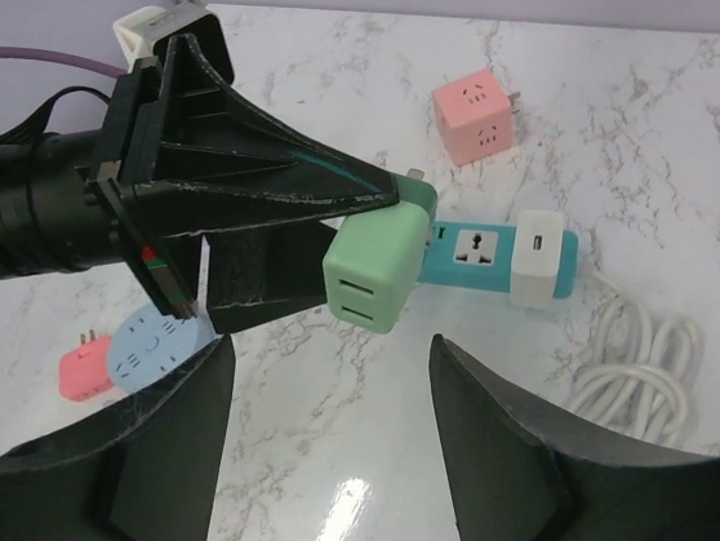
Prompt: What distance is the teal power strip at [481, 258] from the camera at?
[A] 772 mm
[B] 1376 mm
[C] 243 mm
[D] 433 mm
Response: D

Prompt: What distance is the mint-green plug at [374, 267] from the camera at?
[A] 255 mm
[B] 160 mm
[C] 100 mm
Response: B

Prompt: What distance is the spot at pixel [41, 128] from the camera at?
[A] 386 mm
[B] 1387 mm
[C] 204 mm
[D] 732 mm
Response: C

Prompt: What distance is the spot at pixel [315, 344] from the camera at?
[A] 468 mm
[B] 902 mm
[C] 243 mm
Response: A

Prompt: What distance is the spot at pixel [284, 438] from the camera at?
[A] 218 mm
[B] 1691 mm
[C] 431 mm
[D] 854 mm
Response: C

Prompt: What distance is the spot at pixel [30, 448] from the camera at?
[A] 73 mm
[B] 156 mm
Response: A

